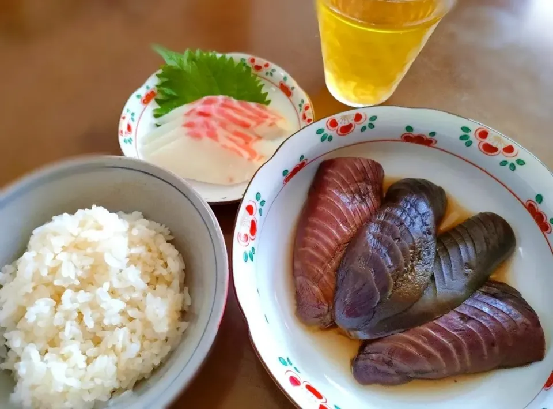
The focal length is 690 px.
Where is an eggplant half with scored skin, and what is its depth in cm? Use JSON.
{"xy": [458, 341], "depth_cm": 34.4}
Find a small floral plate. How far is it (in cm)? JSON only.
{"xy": [272, 85], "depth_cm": 48.5}
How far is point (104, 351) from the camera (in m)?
0.33
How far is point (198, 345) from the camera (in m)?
0.32
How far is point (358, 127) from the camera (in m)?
0.40
